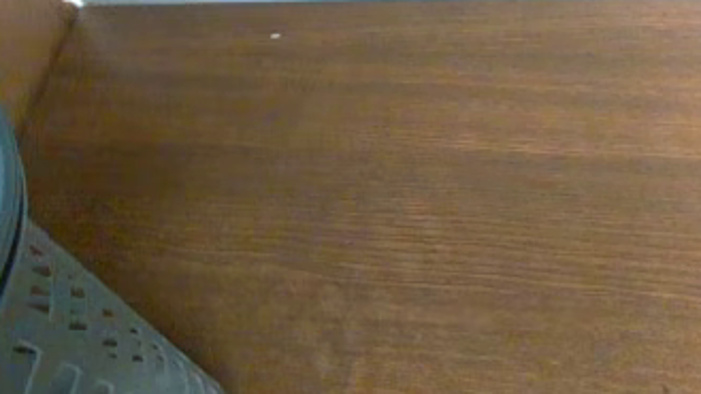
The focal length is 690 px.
i need the depth for the spot at (x=393, y=71)
Answer in cm.
About 56.5 cm.
I want the one farther from the camera, the spot at (x=625, y=241) or the spot at (x=265, y=5).
The spot at (x=265, y=5).
Estimate the distance from the camera to the spot at (x=380, y=71). Answer in cm.
About 57.0 cm.
Checking: how far is the spot at (x=405, y=194) from my camera right now (cm)?
About 50.5 cm.
What is the distance between the camera and the spot at (x=422, y=169) (cm)?
About 51.2 cm.
Report the depth value at the spot at (x=158, y=309). Answer in cm.
About 52.5 cm.
Judging from the image, how far is the spot at (x=422, y=169) from the spot at (x=158, y=309) (cm)?
About 21.7 cm.
